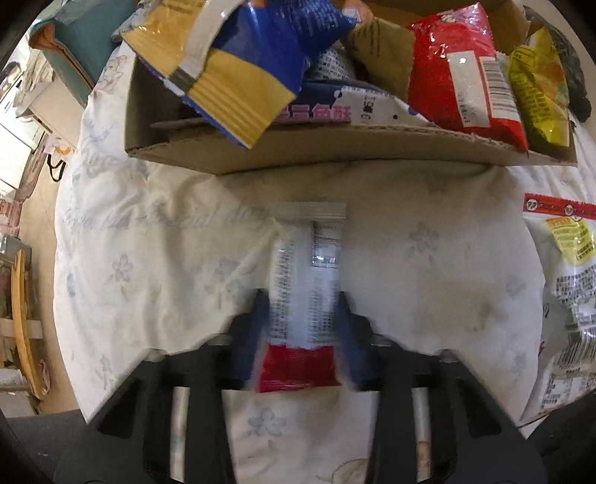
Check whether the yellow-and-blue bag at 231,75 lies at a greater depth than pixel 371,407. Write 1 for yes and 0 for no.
0

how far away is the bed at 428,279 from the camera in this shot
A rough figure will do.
5 inches from the camera.

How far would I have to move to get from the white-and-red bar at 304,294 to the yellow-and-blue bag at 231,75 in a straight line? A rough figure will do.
Roughly 4 inches in a straight line.

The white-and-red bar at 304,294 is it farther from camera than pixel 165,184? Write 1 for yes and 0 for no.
0

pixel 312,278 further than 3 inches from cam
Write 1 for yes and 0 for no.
1

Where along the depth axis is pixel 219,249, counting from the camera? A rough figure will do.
5 inches.

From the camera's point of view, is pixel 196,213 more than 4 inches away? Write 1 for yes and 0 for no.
1

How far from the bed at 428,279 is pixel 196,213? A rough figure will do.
Roughly 6 inches.

